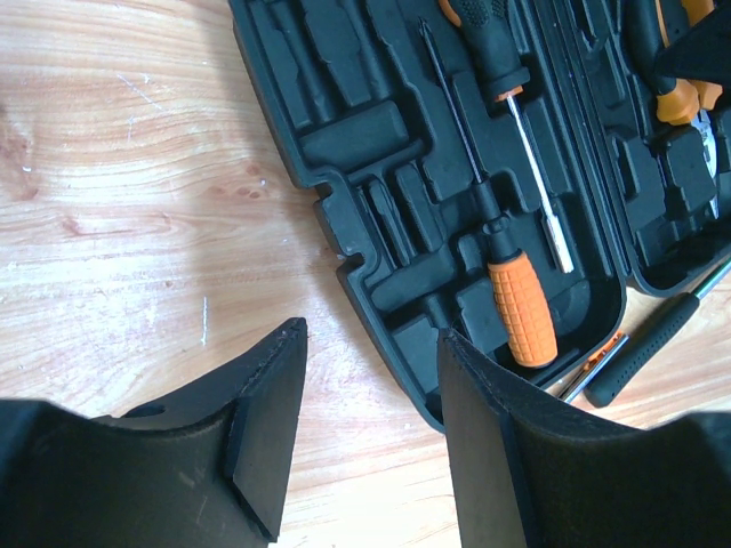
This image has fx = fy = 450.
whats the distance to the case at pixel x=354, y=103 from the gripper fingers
The gap is 10.4 centimetres.

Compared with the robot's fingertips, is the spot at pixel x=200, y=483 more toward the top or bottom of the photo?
The spot at pixel x=200, y=483 is closer to the bottom edge than the robot's fingertips.

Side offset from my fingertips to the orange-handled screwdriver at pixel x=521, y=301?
Just about 7.5 centimetres to the right.

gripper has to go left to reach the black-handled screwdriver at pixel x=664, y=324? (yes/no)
No.

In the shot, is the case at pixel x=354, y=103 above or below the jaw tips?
In the shot, the case at pixel x=354, y=103 is above the jaw tips.

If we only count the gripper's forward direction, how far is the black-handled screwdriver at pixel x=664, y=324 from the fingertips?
That'd be 8.8 centimetres.

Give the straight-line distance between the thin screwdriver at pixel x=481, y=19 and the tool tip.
I estimate 16.1 centimetres.

